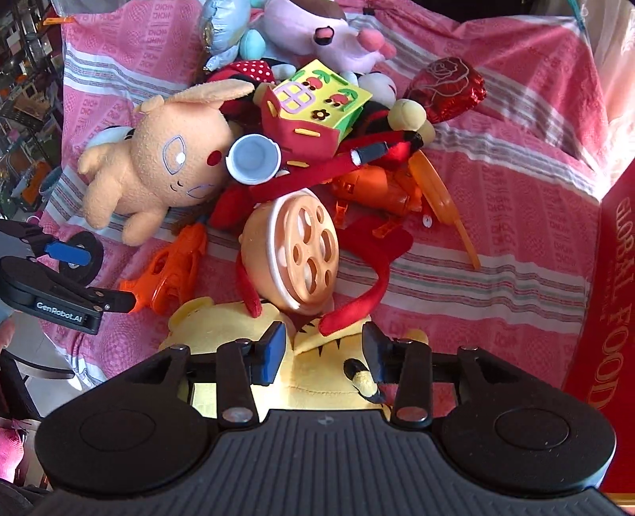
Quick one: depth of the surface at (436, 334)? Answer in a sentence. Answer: The distance from the camera to the surface at (436, 334) is 0.262 metres.
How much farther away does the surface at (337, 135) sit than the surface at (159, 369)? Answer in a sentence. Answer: Subtracting the depth of the surface at (159, 369) from that of the surface at (337, 135) gives 0.188 metres.
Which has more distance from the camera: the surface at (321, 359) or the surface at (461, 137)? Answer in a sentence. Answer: Out of the surface at (461, 137) and the surface at (321, 359), the one further from the camera is the surface at (461, 137).
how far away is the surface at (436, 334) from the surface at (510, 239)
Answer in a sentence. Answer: distance from the surface at (510, 239) to the surface at (436, 334) is roughly 0.156 metres
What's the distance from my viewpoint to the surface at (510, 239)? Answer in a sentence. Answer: Relative to the camera, the surface at (510, 239) sits at a depth of 0.306 metres.
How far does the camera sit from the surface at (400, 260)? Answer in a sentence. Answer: Seen from the camera, the surface at (400, 260) lies at a depth of 0.304 metres.
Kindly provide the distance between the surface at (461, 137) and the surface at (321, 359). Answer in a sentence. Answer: The distance from the surface at (461, 137) to the surface at (321, 359) is 0.410 metres.
